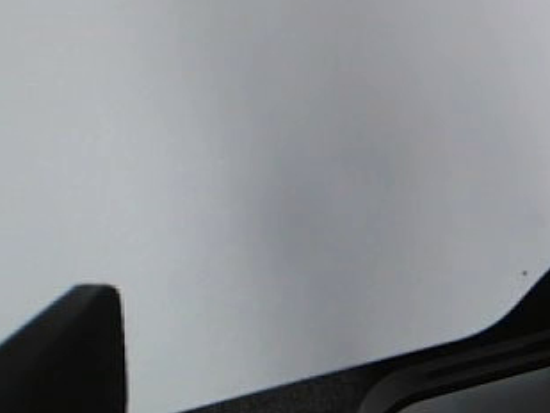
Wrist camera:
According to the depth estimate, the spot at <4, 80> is 0.37 m from the camera.
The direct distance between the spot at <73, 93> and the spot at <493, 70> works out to 0.18 m.
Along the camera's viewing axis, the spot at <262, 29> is 0.37 m out.
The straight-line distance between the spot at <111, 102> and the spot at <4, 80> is 0.04 m.
